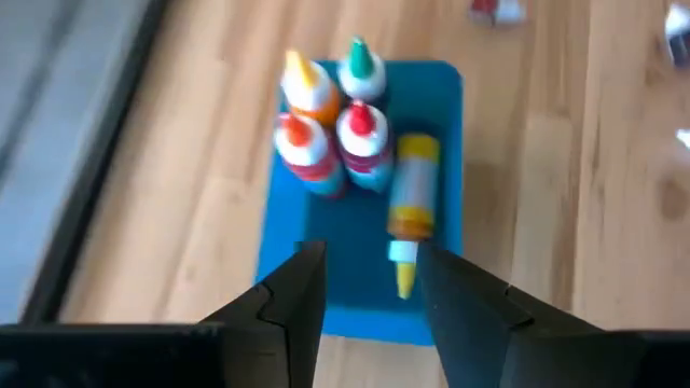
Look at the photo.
Operator question: is the food coloring bottles near (x=340, y=129) to the gripper's left in this view? Answer yes or no. -> Yes.
Determine the left-right offset of the blue tub near (x=345, y=258) from the fingertips. -> 0.5 inches left.
Is the separation between the yellow bottle near (x=411, y=210) and the tool tip below 2.9 inches? Answer yes or no. -> No.
find the forward offset of the blue tub near (x=345, y=258) from the fingertips along the tool axis -> Approximately 5.7 inches.
Project the fingertip-to-food coloring bottles near (x=340, y=129) vector onto the approach axis: how long is it? -> Approximately 4.5 inches.
vertical offset, wrist-cam image, gripper line to the blue tub near (x=345, y=258) -> 3.3 inches down.
Gripper-frame vertical error to the food coloring bottles near (x=340, y=129)? -> 0.8 inches up.
